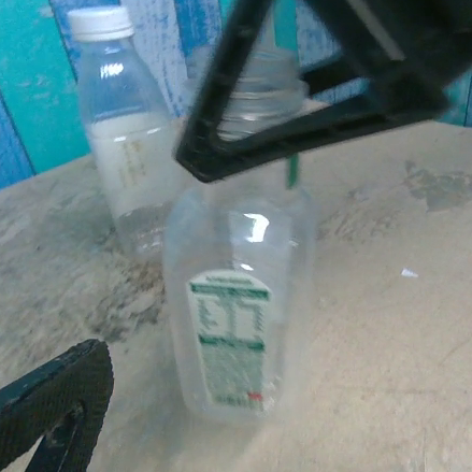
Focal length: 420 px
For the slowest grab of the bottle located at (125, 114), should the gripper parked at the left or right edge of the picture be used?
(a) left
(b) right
(b) right
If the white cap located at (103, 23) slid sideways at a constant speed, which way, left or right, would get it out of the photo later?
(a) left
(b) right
(b) right
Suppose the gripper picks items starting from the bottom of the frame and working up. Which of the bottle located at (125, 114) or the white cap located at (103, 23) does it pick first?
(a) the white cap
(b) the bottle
(b) the bottle
